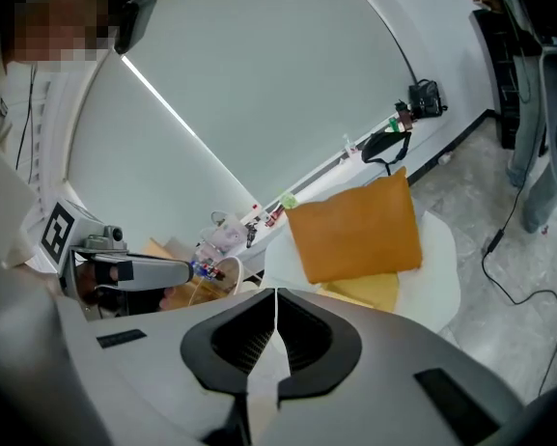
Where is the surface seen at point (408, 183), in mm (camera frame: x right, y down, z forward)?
(1002, -290, 874)

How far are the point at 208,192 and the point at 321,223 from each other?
37.94 inches

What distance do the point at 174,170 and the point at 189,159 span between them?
16.8cm

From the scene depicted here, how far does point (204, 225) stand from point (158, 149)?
2.468 feet

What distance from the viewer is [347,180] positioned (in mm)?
864

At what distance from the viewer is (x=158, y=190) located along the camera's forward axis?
1048 mm

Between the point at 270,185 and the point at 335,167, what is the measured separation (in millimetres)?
523

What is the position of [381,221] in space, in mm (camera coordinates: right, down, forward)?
(341, -2, 423)

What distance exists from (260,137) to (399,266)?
1004 mm

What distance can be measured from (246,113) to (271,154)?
1.035 feet

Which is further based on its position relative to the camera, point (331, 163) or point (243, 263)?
point (243, 263)

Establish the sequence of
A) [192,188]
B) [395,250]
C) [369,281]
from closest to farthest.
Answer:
1. [395,250]
2. [369,281]
3. [192,188]

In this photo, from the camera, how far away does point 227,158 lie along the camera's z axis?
926mm

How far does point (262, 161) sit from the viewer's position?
37.44 inches

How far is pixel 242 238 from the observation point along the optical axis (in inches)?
47.01

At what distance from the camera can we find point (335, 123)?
2.688ft

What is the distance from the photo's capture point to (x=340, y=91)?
700 millimetres

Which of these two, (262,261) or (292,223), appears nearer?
(292,223)

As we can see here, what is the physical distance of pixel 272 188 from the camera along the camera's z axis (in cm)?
106.7

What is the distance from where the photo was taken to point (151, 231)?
1249mm

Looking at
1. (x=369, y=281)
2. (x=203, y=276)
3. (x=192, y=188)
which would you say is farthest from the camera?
(x=192, y=188)

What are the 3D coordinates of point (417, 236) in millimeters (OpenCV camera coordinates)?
(469, 53, 381)
